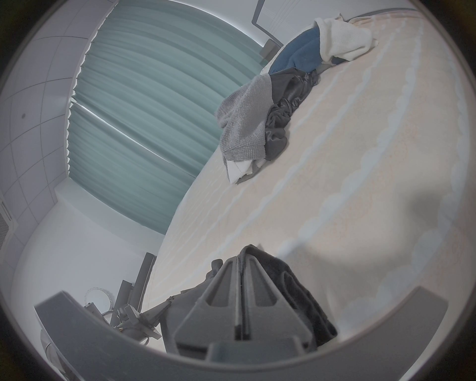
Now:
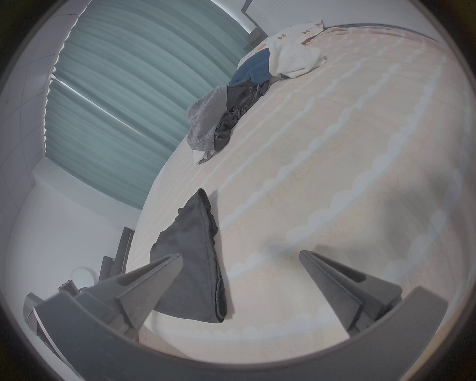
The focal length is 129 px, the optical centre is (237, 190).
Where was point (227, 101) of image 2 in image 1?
[273, 91]
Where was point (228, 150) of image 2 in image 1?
[295, 155]
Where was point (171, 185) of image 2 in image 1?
[197, 214]
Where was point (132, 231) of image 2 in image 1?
[154, 257]
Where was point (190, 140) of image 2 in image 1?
[226, 144]
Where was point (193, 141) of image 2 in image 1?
[231, 145]
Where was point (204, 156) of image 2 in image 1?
[249, 170]
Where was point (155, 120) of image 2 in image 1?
[177, 144]
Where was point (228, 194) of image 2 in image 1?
[344, 241]
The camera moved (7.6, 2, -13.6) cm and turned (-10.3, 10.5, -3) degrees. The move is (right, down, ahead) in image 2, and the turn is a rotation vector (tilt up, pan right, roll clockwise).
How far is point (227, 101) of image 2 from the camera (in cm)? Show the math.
Same point in image 1: (273, 91)
Lens distortion: too large to triangulate
Depth ≈ 33.2 cm
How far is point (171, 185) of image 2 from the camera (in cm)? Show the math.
Same point in image 1: (197, 214)
Lens distortion: small
Corrected for the turn = (197, 214) rotated by (10.3, -10.5, 3) degrees = (169, 189)
Shift in y = 189 − 185 = 4 px, too small to triangulate
Depth ≈ 58.5 cm
